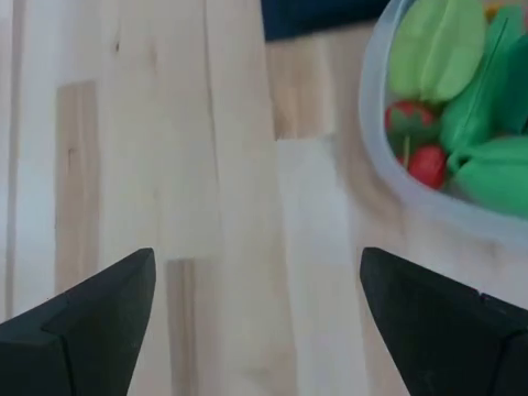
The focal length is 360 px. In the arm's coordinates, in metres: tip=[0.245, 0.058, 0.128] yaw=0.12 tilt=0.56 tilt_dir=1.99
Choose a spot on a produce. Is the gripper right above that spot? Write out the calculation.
Produce: pixel (440, 34)
Where the gripper would land: (278, 261)
Offset right in the picture ≈ 0.097 m
Offset up in the picture ≈ 0.130 m
Picture right, in the arm's axes = (cos(yaw), sin(yaw)) = (cos(0.12), sin(0.12)) = (0.993, 0.120)
Picture up, in the arm's axes = (-sin(yaw), cos(yaw)) = (-0.120, 0.993)
Move = offset right * picture right + offset up * picture up = 0.097 * (0.993, 0.120) + 0.130 * (-0.120, 0.993) = (0.081, 0.141) m
New position = tip + move = (0.245, 0.058) + (0.081, 0.141) = (0.326, 0.199) m
Length of the move = sqrt(0.081^2 + 0.141^2) = 0.163 m
Lined up (within 0.02 m)? 0.163 >= 0.02, so no
